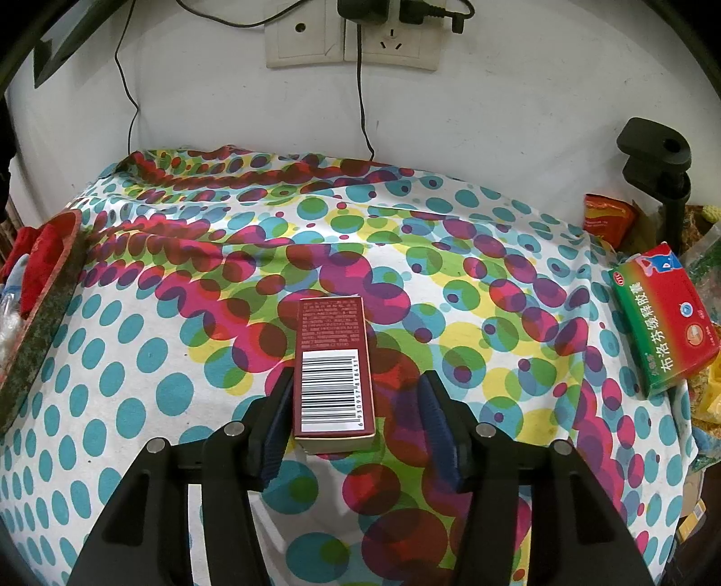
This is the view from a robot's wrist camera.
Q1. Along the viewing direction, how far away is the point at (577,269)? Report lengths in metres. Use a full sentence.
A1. Seen from the camera, the point at (577,269) lies at a depth of 0.193 m.

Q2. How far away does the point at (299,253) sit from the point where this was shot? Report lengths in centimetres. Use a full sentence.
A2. Measured from the camera, the point at (299,253) is 19.5 cm away.

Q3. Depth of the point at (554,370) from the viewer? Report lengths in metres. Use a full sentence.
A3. In camera coordinates, the point at (554,370) has a depth of 0.143 m.

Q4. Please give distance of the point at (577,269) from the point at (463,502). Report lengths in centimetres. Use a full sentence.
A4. The distance of the point at (577,269) from the point at (463,502) is about 21.4 cm.

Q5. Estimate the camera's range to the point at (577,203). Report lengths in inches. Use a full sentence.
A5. The range from the camera to the point at (577,203) is 9.3 in.

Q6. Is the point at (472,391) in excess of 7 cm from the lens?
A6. yes

